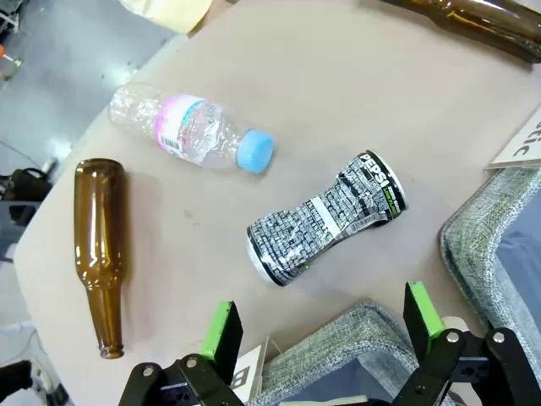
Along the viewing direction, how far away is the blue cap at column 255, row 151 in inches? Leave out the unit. 8.7
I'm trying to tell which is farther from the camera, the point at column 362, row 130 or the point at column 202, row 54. point at column 202, row 54
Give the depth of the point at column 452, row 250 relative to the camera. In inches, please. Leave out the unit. 7.1
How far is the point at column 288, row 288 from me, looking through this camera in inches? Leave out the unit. 9.5
